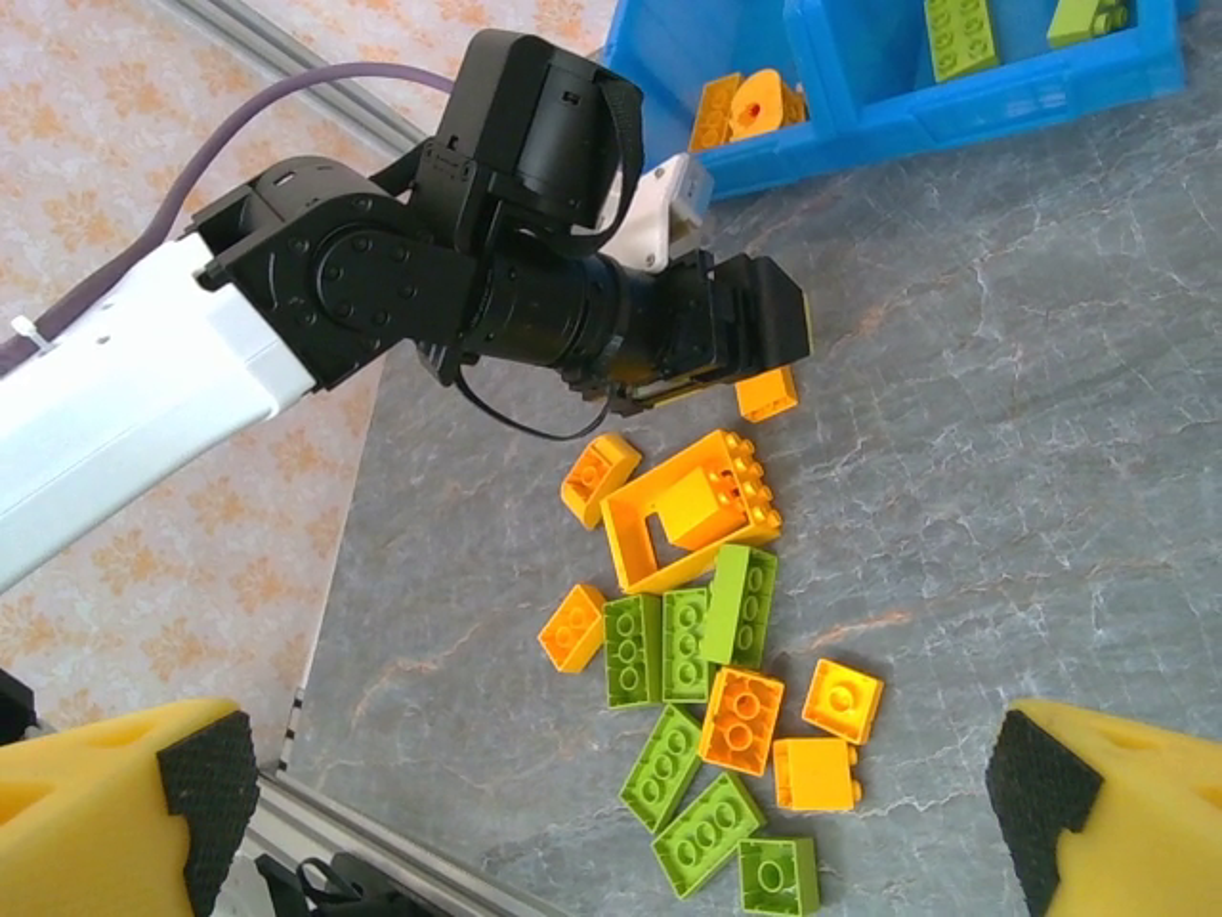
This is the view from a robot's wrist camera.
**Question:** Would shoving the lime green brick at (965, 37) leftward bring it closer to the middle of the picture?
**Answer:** Yes.

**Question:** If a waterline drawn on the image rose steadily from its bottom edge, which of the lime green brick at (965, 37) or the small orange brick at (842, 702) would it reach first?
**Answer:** The small orange brick.

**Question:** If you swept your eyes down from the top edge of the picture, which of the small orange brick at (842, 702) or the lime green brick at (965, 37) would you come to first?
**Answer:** The lime green brick.

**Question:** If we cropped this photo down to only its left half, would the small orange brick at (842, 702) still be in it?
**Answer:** No.

